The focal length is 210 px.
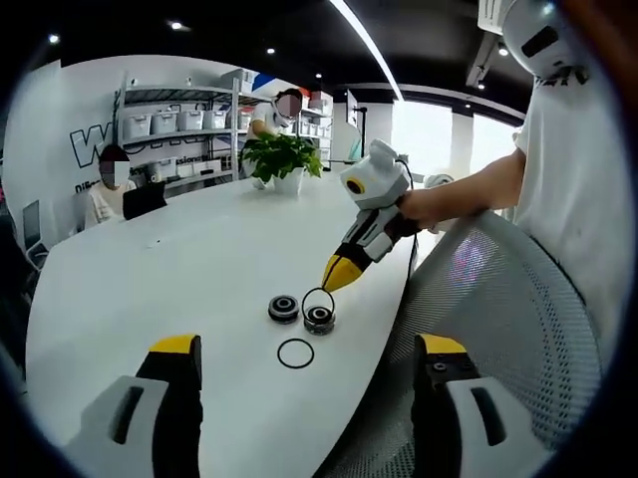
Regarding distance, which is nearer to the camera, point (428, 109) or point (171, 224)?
point (171, 224)

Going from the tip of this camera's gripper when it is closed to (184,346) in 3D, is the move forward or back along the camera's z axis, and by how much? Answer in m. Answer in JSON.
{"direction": "back", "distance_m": 0.033}

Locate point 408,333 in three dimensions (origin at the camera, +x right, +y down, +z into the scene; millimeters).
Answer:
(145, 141, 283)

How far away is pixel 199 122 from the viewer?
1812mm

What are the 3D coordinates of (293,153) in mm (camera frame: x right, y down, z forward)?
(-92, -383, 856)

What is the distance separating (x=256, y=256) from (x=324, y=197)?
1.878 feet

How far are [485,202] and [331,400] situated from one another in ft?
1.11

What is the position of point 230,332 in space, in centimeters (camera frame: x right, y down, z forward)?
(-11.1, 11.9, 24.6)

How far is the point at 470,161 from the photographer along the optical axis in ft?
13.56

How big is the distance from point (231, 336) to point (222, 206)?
2.111 ft

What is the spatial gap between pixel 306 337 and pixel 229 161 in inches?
120.11

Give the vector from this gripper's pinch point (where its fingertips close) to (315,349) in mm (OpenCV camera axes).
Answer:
(-3, 72, 119)

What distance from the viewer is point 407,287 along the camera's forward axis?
38.4 cm

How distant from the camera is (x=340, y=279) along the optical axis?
9.65 inches

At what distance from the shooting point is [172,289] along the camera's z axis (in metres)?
0.31

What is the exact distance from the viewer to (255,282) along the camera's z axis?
35.2cm

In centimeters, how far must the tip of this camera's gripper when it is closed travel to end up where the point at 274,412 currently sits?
12.3

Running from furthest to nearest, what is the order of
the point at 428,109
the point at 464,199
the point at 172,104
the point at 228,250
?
the point at 428,109 → the point at 172,104 → the point at 228,250 → the point at 464,199

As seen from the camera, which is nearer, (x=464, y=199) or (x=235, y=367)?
(x=235, y=367)

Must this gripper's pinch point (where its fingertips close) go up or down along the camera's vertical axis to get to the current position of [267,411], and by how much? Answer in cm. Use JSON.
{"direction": "down", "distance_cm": 10.8}

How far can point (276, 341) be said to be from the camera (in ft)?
0.79

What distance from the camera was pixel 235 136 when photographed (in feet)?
7.43

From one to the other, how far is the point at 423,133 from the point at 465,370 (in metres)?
6.00

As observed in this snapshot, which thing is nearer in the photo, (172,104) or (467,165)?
(172,104)

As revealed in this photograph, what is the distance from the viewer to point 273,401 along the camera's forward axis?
16.5 centimetres

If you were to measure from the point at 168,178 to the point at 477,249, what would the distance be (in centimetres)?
255.8

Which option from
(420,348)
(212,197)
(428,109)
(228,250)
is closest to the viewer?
(420,348)
